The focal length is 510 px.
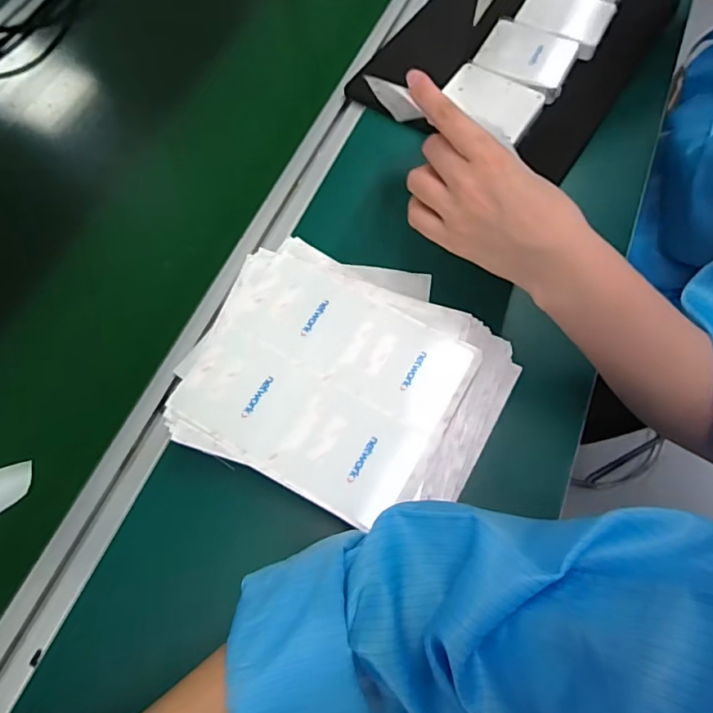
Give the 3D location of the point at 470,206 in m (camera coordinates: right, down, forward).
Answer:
(0.075, -0.099, 0.339)

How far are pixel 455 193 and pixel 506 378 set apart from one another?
0.523 feet

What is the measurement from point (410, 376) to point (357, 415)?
51 mm

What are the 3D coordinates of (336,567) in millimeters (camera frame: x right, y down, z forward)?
(-11, 116, 282)

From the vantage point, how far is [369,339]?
0.408m

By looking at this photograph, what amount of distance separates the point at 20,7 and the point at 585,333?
77.9cm

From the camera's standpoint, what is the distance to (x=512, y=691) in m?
0.240

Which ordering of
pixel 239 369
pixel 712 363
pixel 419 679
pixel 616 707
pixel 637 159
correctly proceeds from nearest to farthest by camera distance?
pixel 616 707 < pixel 419 679 < pixel 712 363 < pixel 239 369 < pixel 637 159

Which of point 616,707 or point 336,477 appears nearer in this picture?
point 616,707

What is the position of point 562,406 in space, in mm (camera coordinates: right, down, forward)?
(165, 40, 413)

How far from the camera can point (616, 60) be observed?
2.117 feet

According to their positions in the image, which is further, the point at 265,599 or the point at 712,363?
the point at 712,363

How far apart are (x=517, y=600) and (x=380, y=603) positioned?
68 mm

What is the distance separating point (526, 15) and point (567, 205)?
1.271 ft

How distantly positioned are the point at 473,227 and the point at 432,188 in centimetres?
4.1

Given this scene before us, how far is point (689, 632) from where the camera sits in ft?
0.634

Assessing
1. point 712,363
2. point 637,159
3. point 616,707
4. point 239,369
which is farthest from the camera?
point 637,159

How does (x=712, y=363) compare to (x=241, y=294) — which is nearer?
(x=712, y=363)

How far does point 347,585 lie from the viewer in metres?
0.268

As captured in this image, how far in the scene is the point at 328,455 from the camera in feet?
1.215

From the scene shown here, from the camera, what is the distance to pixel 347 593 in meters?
0.265

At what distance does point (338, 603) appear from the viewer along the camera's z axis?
0.261 meters

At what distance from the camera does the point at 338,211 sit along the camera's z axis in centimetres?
50.7
